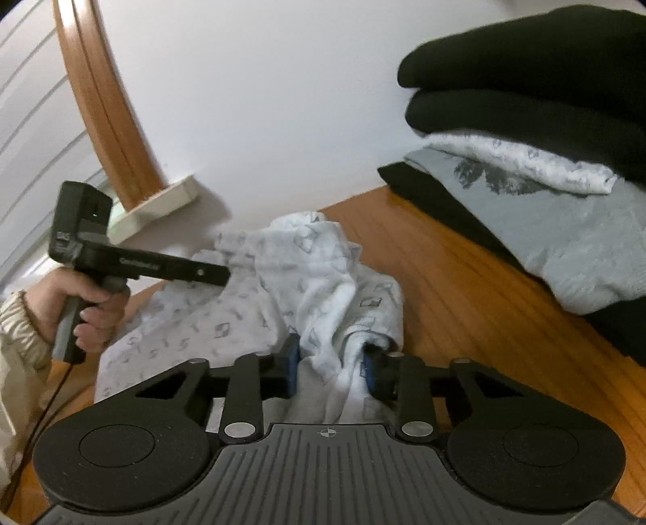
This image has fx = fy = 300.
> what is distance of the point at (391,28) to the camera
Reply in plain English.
The camera sees the point at (391,28) at a depth of 0.299 m.
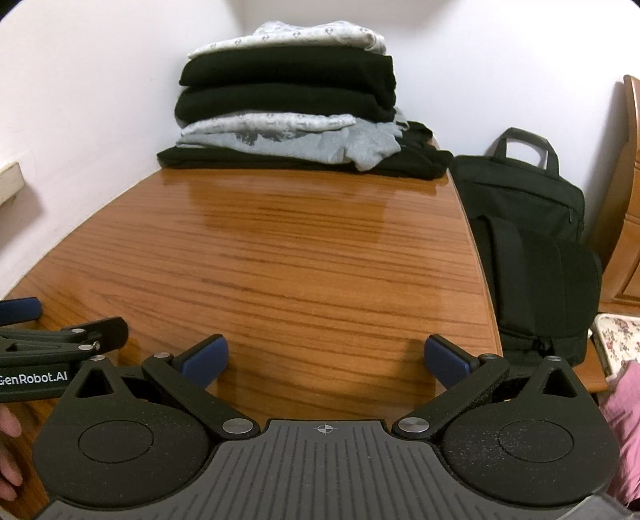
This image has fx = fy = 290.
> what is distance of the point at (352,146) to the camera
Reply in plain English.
The camera sees the point at (352,146) at a depth of 0.336 m.
